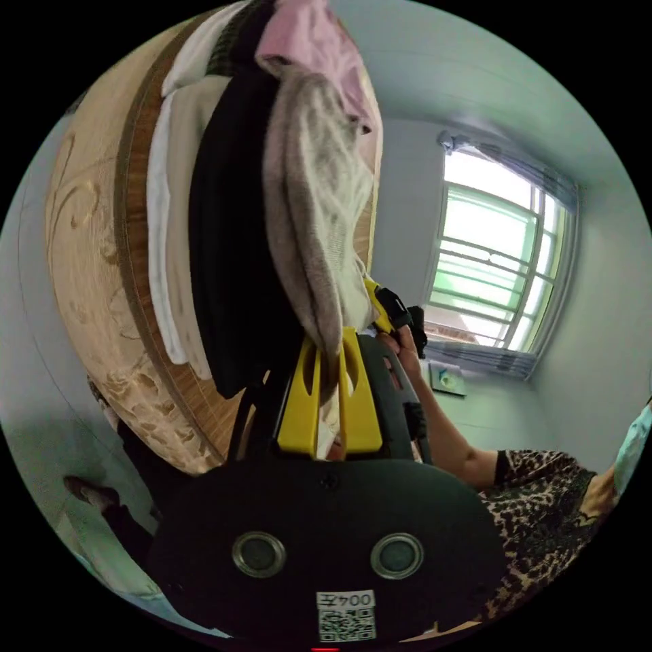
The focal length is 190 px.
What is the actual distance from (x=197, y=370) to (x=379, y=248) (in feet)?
8.047

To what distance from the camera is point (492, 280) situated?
6.410 ft

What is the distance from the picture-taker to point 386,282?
2432mm

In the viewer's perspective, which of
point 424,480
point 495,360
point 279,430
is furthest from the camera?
point 495,360

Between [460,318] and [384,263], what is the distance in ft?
4.460

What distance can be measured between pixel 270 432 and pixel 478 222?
9.293 ft

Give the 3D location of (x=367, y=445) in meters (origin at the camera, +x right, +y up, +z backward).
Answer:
(0.014, -0.041, -0.062)

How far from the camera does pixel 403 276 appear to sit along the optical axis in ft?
7.614

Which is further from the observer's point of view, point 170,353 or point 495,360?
point 495,360

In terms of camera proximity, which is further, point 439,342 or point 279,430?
point 439,342

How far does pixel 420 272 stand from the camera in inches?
86.99

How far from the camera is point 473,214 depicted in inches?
65.77

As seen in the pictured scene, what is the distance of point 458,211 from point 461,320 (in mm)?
1494

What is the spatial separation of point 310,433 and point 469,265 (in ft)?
9.182

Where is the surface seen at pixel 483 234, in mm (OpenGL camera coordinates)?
(1915, 1219, -1742)

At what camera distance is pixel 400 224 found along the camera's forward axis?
6.544 ft

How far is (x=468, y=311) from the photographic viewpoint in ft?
7.486

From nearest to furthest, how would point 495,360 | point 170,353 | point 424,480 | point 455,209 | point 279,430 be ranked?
1. point 424,480
2. point 279,430
3. point 170,353
4. point 455,209
5. point 495,360

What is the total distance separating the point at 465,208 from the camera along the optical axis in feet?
5.492

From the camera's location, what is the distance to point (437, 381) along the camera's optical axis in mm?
2292

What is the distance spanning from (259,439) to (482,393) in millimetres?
2920

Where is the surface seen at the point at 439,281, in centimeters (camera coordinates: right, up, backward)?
(145.4, 67.8, -225.9)
